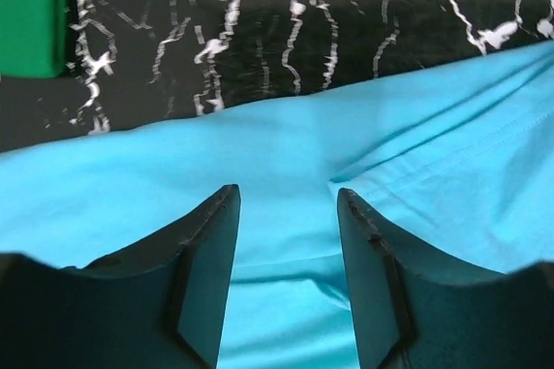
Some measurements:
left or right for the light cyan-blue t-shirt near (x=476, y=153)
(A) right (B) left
A
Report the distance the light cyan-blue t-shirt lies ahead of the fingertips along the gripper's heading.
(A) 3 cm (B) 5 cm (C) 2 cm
B
